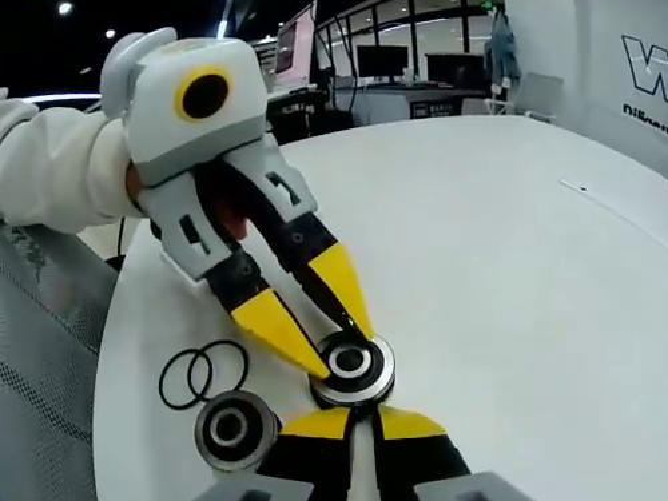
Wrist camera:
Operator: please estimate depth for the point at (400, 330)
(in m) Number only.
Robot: 0.158
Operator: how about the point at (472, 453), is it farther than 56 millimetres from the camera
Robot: yes
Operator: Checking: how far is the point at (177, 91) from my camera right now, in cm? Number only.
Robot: 9.7
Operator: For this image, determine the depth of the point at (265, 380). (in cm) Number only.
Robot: 14.2
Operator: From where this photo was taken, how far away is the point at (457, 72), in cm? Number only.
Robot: 185.4
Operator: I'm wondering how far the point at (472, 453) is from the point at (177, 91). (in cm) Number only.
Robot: 20.8
